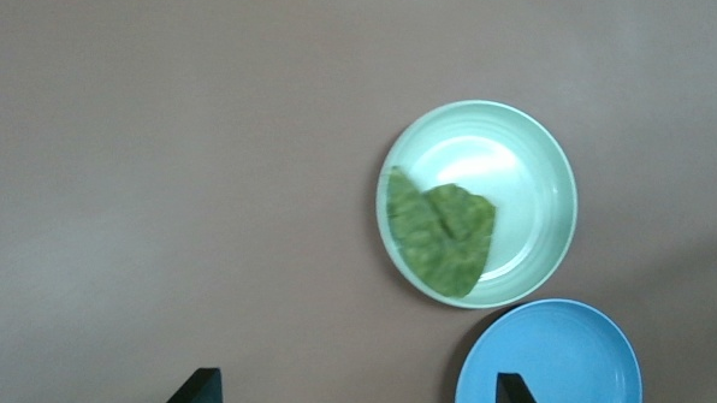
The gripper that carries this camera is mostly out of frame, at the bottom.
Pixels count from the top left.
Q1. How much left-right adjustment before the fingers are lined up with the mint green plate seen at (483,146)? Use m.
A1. 0.107 m to the right.

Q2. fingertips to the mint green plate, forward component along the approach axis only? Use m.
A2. 0.330 m.

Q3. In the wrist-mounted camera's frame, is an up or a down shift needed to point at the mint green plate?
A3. Up.

